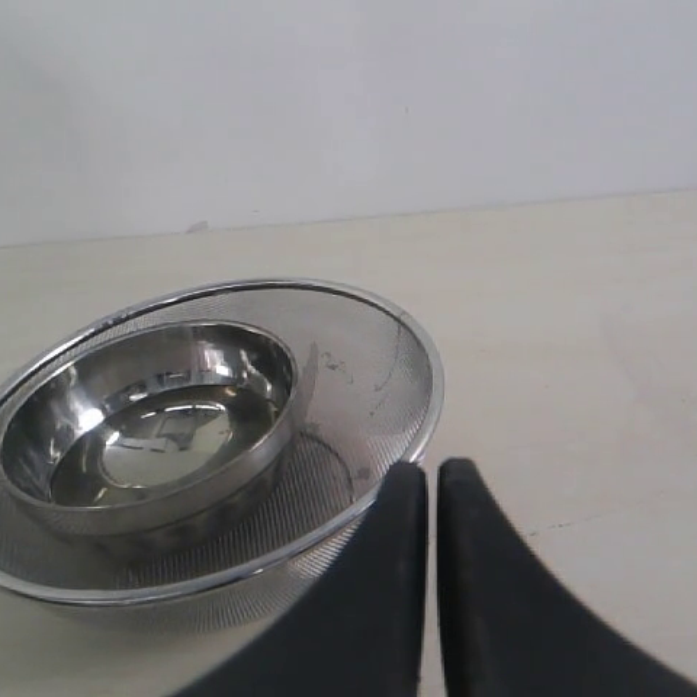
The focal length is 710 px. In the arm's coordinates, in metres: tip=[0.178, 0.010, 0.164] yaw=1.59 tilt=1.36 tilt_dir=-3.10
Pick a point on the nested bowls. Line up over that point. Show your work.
Nested bowls: at (148, 421)
Going straight down, the gripper lands: below the picture
Error right in the picture ~ -0.165 m
Error up in the picture ~ 0.210 m
Picture right, in the arm's axes = (cos(yaw), sin(yaw)) = (cos(1.59), sin(1.59)) = (-0.019, 1.000)
Picture up, in the arm's axes = (-sin(yaw), cos(yaw)) = (-1.000, -0.019)
Move = error right * picture right + error up * picture up = -0.165 * (-0.019, 1.000) + 0.210 * (-1.000, -0.019) = (-0.207, -0.169) m
Goal = tip + move = (0.178, 0.010) + (-0.207, -0.169) = (-0.029, -0.159) m
Distance to move = sqrt((-0.207)**2 + (-0.169)**2) = 0.267 m
Lined up to begin with (within 0.02 m)? 0.267 >= 0.02, so no
